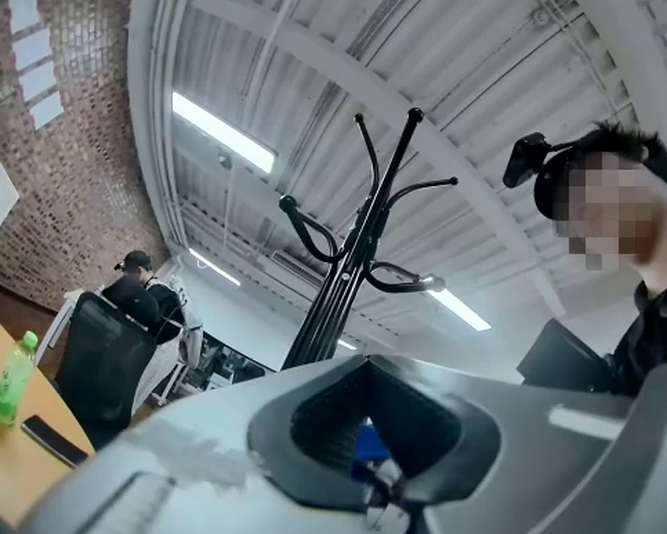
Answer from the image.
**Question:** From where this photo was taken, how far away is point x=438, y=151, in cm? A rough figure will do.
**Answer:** around 122 cm

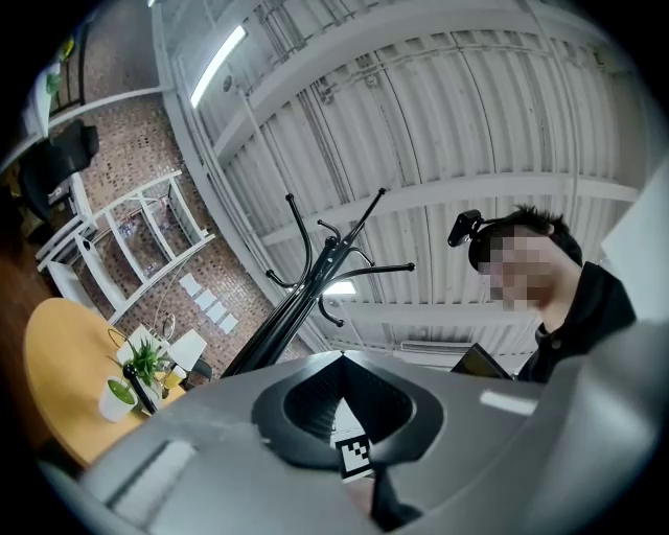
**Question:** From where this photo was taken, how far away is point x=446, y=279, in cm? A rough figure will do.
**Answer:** around 189 cm

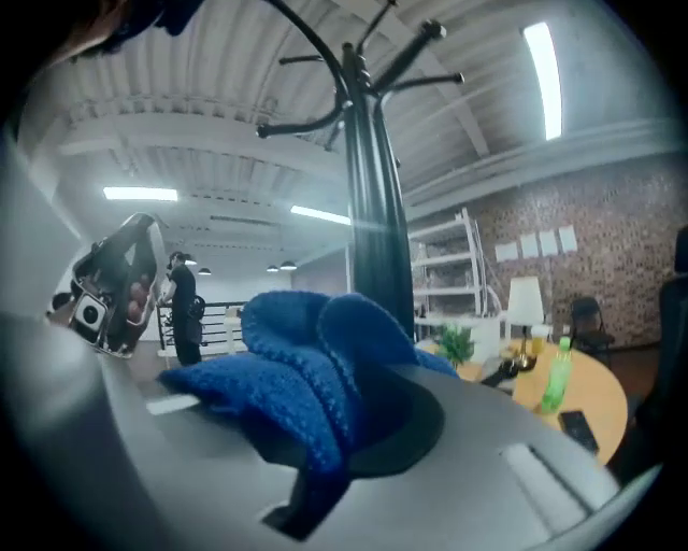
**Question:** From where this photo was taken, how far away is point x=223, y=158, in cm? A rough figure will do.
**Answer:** around 171 cm

